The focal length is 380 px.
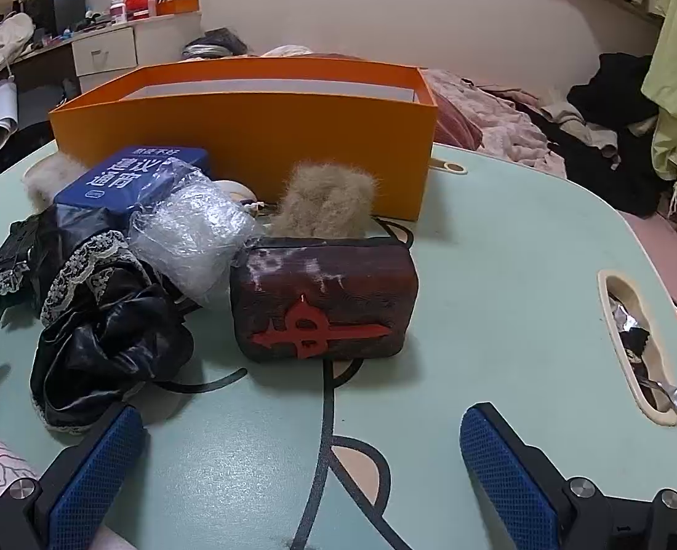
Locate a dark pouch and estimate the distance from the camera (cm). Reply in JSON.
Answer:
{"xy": [324, 299], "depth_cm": 11.1}

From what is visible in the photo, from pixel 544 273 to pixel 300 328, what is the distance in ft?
0.468

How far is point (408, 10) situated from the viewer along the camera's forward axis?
1.117 metres

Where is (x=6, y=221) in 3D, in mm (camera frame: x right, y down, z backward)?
(-244, -46, -200)

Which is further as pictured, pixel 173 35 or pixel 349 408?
pixel 173 35

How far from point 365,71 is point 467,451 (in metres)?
0.265

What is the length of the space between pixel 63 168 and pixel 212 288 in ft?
0.474

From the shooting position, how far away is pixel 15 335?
0.125 metres

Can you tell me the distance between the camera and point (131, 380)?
0.325ft

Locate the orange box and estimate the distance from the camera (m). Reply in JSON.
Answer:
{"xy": [253, 146], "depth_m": 0.187}

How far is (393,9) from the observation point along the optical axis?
112.8 centimetres

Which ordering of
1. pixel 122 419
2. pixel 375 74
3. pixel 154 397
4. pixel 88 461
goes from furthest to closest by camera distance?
pixel 375 74, pixel 154 397, pixel 122 419, pixel 88 461

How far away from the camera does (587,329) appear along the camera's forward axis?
15.4cm

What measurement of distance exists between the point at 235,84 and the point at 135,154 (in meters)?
0.142

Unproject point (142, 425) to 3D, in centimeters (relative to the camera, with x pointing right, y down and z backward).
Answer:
(-6.2, 4.8, -10.2)

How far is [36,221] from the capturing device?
0.157 metres

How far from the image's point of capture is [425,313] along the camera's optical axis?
155 mm

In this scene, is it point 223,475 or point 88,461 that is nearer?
point 88,461

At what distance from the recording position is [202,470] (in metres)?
0.097
